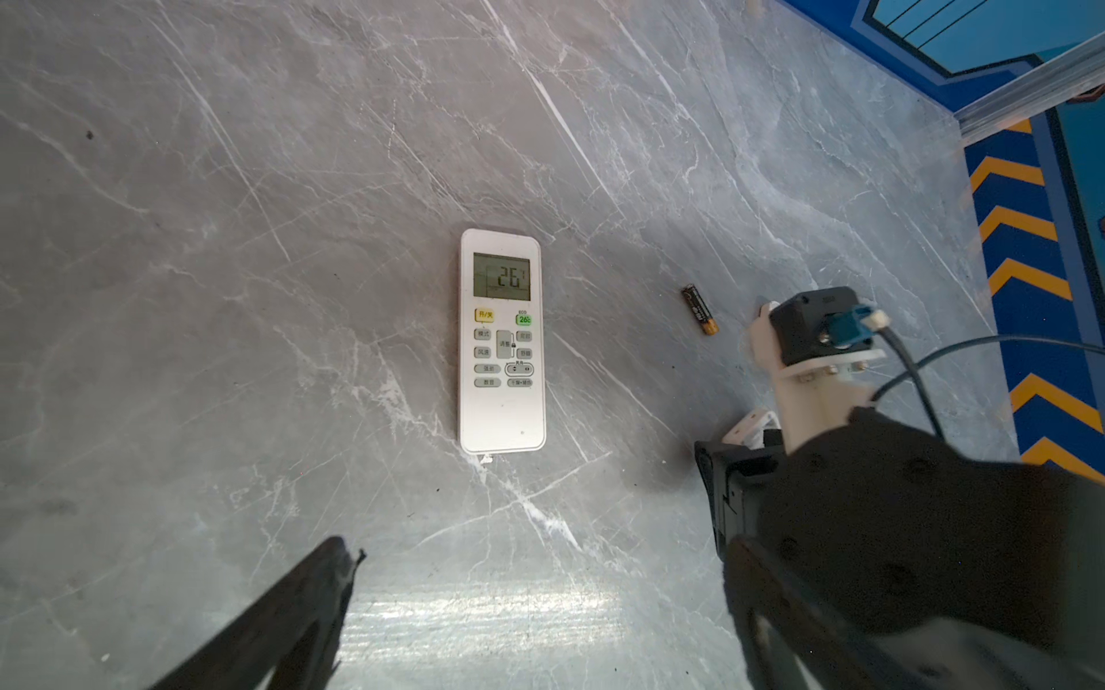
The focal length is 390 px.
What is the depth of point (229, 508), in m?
0.192
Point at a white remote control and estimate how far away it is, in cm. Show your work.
Location: (500, 384)
Edges: (496, 231), (503, 452)
Span in pixels = sqrt((503 - 496)**2 + (452 - 231)**2) = 221 px
Actual span ~ 13.1 cm
Depth = focal length * actual span / span in pixels = 390 * 13.1 / 221 = 23.1 cm
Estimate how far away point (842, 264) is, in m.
0.420
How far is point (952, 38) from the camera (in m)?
0.537
